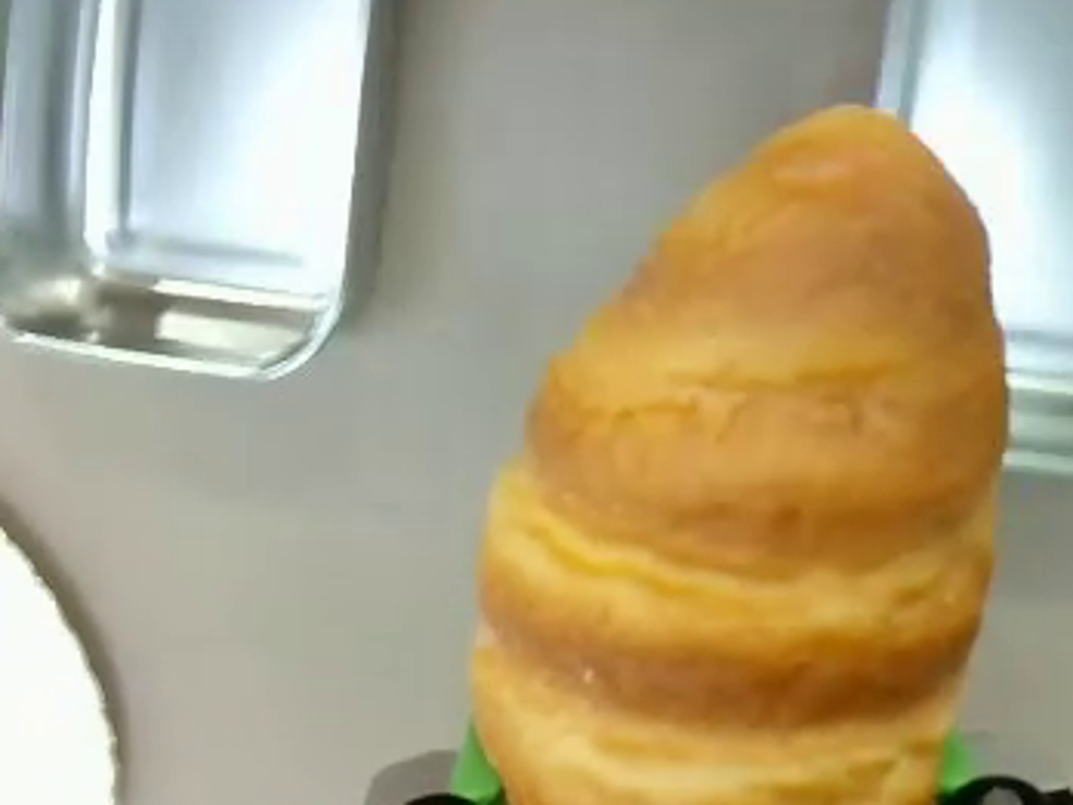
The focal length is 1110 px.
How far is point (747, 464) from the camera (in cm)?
10.1
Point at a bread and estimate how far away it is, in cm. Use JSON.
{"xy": [741, 525], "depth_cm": 10.1}
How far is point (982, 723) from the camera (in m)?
0.370
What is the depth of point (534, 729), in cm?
11.0
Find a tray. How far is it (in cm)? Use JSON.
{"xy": [177, 7], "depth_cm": 32.8}
